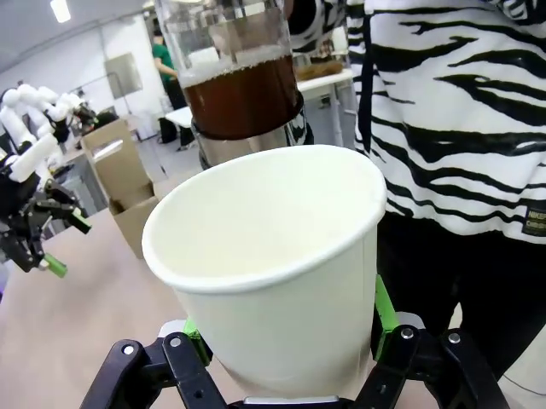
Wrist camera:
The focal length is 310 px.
- real distance pixel 146,109 to pixel 179,117: 4.72 m
- real distance pixel 44,99 to pixel 132,29: 4.43 m
- lens-to-pixel 132,29 distance: 4.95 m
- distance from camera to pixel 146,109: 5.62 m
